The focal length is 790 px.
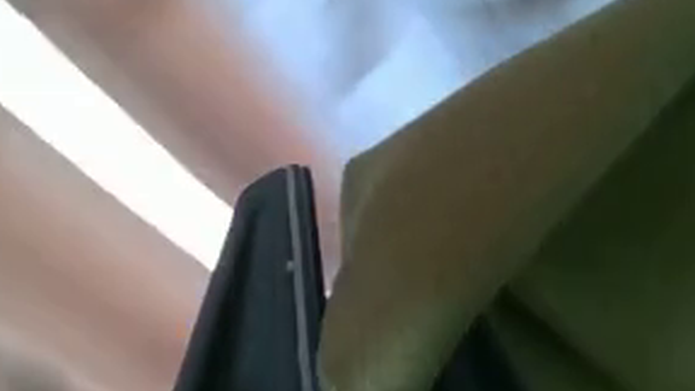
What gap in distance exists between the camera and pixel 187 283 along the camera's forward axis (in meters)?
0.831

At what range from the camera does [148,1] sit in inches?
27.37

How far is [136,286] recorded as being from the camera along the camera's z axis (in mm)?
859

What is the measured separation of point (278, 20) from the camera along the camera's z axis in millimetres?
600

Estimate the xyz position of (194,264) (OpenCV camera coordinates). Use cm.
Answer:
(-15.9, 7.0, 80.0)

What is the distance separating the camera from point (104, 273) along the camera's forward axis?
2.709ft

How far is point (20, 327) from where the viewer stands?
74.6 cm

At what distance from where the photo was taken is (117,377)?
2.741 ft

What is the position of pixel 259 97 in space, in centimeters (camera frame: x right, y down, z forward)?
(-9.0, -9.6, 78.8)

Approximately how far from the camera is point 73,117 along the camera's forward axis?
65.4 centimetres

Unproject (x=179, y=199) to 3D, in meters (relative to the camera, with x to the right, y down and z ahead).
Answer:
(-0.159, 0.003, 0.736)

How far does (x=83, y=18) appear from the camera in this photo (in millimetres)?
624
